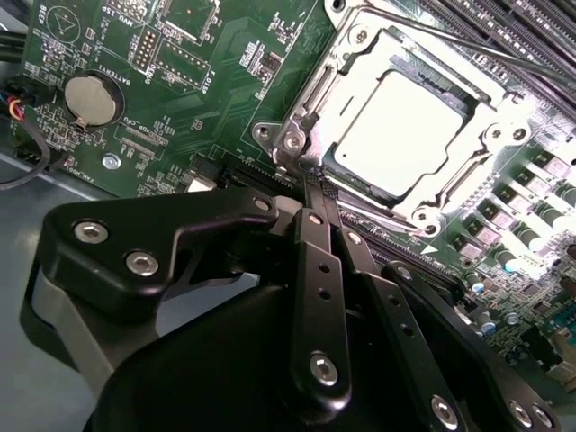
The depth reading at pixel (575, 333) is 198 millimeters.
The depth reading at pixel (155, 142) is 155 millimeters.
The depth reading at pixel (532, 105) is 145 millimeters.
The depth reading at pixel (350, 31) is 128 millimeters.
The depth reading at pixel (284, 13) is 130 millimeters.
